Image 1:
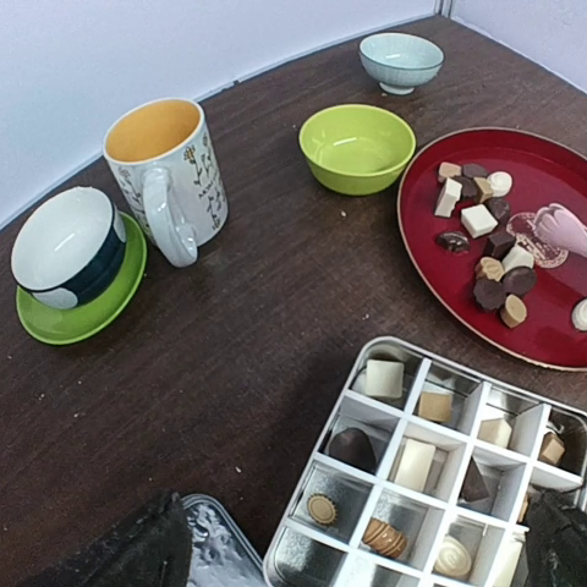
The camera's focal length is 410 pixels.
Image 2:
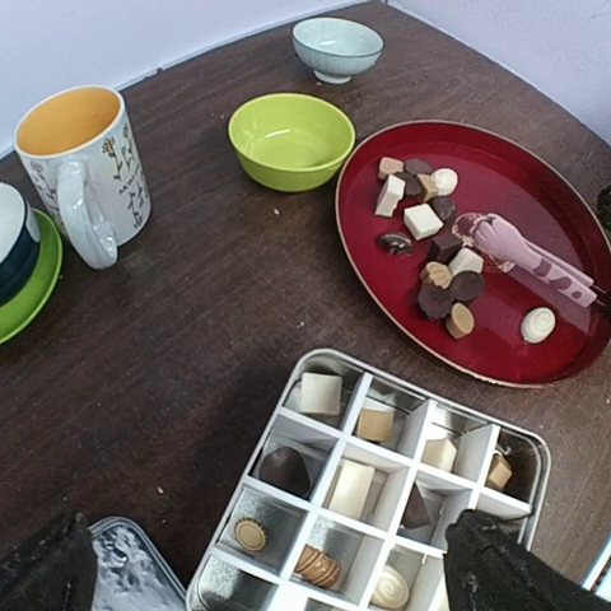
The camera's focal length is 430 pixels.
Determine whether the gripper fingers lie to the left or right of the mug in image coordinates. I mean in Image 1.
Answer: right
